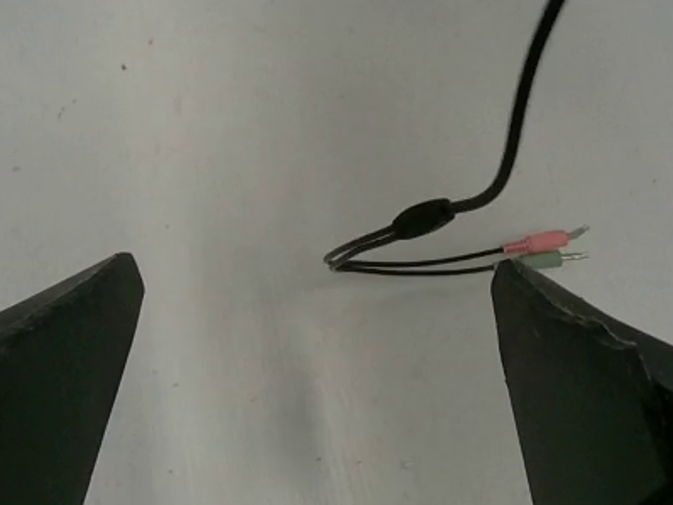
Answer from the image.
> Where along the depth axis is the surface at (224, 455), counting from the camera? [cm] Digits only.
28.7
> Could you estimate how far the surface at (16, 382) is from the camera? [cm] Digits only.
9.6
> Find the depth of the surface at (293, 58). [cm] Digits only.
33.9
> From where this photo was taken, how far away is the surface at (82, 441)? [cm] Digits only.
12.3
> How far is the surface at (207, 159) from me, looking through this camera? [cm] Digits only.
31.7
